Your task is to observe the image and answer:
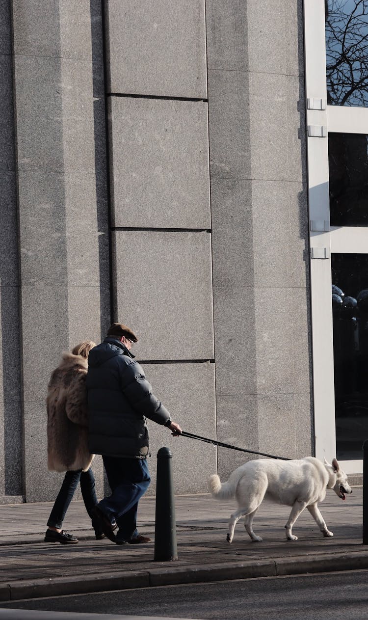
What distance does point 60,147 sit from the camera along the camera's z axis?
24906 mm

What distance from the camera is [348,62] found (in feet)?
94.2

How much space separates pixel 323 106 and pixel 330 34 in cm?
117

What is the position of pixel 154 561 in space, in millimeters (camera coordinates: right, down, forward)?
(-212, 1824, 15125)

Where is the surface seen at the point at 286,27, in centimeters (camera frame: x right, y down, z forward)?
(137, -376, 2770)

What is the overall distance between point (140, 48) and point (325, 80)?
3462mm

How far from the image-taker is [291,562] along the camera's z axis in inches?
595

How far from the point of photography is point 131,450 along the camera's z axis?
16812 mm

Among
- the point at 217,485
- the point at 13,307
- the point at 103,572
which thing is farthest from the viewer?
the point at 13,307

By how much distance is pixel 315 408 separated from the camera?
27.4 meters

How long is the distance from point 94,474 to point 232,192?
14.3 feet

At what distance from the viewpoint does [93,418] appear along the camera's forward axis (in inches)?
671

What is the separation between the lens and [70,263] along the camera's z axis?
977 inches

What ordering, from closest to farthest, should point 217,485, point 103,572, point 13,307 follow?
1. point 103,572
2. point 217,485
3. point 13,307

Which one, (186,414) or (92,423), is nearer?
(92,423)

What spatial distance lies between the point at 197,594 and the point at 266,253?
13.8 metres

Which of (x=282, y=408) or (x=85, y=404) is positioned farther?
(x=282, y=408)

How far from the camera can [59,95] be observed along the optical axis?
82.0ft

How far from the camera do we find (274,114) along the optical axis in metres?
27.3

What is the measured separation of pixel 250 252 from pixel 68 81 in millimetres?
3463

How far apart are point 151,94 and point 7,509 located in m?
5.81

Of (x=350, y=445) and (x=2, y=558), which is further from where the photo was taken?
(x=350, y=445)

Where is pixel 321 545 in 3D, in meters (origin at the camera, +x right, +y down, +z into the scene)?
(1.11, 1.89, 16.78)
